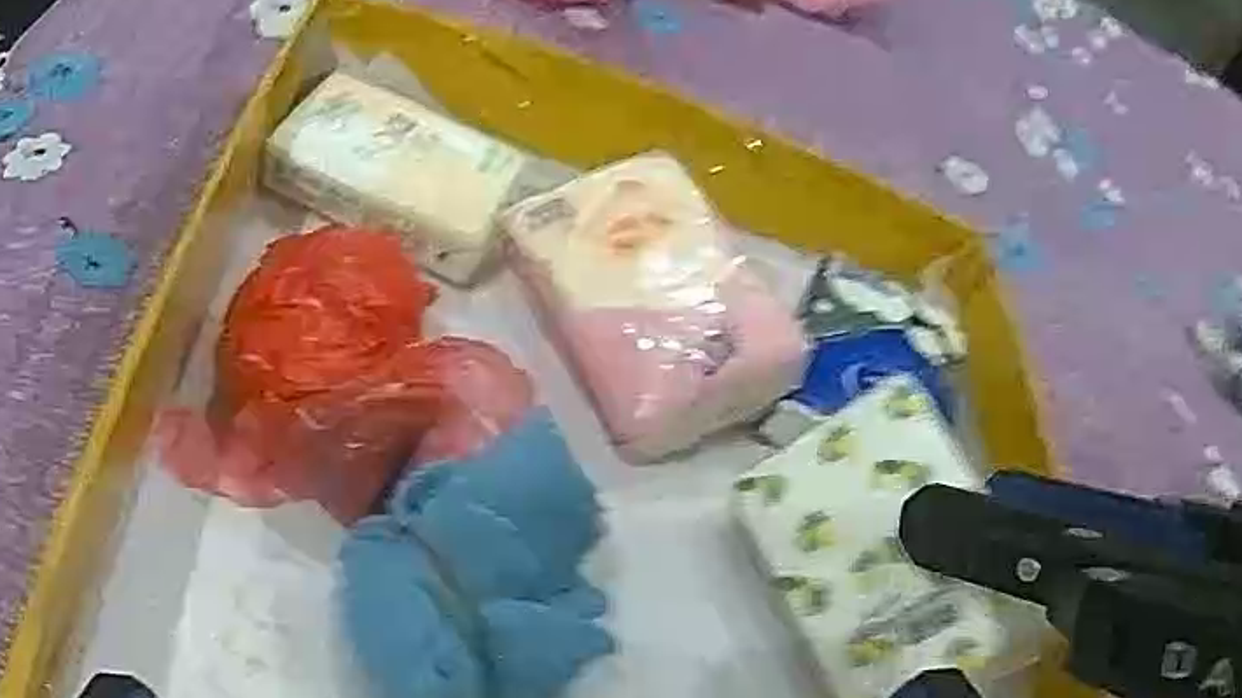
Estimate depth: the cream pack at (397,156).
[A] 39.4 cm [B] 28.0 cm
B
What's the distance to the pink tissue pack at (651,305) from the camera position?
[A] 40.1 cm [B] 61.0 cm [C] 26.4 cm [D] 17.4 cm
C
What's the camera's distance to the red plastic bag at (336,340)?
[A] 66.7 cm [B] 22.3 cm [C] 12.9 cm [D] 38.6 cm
B
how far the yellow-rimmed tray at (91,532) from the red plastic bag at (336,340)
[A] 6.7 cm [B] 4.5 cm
A
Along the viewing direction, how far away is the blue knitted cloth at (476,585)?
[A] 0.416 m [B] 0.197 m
B
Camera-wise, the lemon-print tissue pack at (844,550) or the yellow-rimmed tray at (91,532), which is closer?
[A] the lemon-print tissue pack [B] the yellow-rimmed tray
B
